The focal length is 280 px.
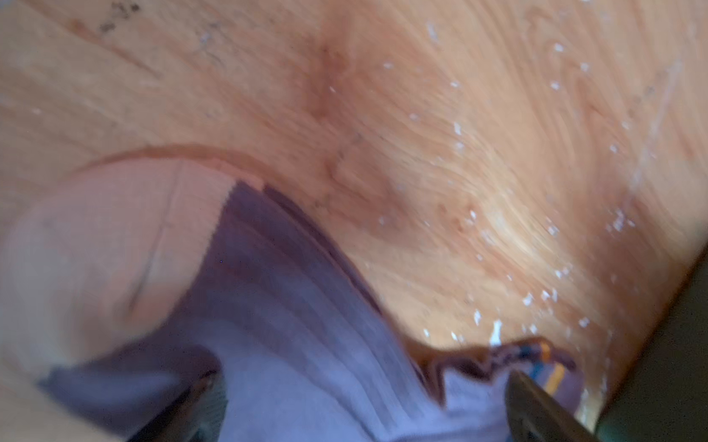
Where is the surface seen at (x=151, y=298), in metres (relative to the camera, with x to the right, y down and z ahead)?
(-0.062, 0.022, 0.089)

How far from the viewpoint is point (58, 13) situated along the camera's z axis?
0.246 feet

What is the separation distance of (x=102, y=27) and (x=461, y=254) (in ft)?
0.513

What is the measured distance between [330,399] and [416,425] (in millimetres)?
51

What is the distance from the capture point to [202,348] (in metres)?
0.093

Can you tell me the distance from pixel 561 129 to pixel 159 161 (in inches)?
7.92

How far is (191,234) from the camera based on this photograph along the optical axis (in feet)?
0.295

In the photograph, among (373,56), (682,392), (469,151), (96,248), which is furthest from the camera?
(682,392)

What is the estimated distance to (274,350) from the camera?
100mm

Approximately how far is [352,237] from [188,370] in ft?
0.231

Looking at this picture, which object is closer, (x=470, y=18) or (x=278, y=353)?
(x=278, y=353)

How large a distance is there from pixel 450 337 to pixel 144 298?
0.459 feet

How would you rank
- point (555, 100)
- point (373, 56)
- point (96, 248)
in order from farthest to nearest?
point (555, 100), point (373, 56), point (96, 248)

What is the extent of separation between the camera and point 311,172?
0.108 meters

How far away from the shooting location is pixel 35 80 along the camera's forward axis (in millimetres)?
75

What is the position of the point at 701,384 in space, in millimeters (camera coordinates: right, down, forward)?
(295, 130, 232)

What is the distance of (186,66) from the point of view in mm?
87

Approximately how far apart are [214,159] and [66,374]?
0.072 m

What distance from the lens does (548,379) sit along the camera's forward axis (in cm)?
17.9

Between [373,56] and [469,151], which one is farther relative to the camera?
[469,151]

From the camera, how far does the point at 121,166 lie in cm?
8.5

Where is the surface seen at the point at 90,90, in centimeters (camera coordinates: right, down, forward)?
(-7.1, -3.3, 8.0)

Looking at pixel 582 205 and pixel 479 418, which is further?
pixel 582 205
